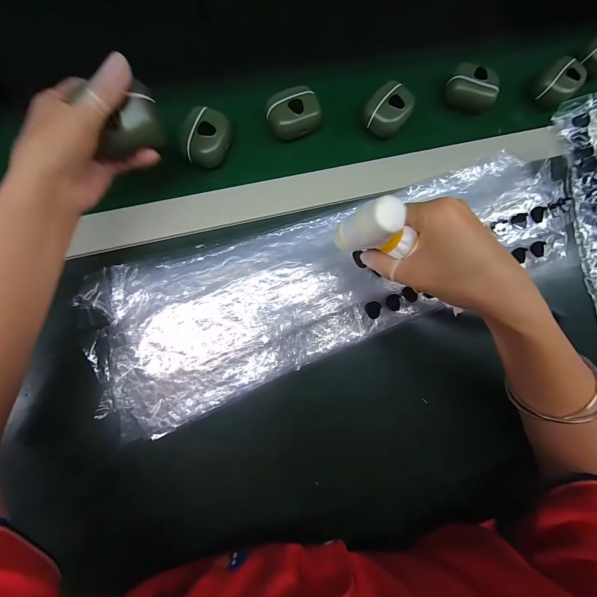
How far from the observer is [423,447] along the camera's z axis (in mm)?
337

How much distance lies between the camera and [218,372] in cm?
25.4

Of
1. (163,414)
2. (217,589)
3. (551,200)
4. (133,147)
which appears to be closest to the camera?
(217,589)

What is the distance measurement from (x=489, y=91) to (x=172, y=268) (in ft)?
1.344

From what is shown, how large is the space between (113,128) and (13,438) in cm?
28.7

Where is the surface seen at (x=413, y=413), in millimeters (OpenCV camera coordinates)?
(155, 154, 351)

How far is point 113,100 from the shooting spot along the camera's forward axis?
0.603 feet

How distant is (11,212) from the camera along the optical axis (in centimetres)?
16.8

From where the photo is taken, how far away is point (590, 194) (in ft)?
0.995

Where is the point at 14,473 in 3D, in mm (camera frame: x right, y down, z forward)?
(-259, 160, 239)

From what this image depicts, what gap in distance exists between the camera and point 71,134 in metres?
0.177

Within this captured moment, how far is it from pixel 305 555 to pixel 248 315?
0.198 metres

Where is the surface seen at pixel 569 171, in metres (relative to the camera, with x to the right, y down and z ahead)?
(0.322, -0.151, 0.311)

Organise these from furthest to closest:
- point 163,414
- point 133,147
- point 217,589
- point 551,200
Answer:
point 551,200 > point 163,414 > point 133,147 > point 217,589

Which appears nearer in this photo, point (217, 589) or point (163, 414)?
point (217, 589)

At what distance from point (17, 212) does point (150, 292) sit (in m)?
0.105

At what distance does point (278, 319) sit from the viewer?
264mm

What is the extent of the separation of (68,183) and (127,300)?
0.107 metres

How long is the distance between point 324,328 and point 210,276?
0.127 metres

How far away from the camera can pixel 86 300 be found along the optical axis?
0.831 ft

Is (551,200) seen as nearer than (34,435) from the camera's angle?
No

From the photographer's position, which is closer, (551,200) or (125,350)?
(125,350)

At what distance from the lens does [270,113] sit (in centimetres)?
28.2
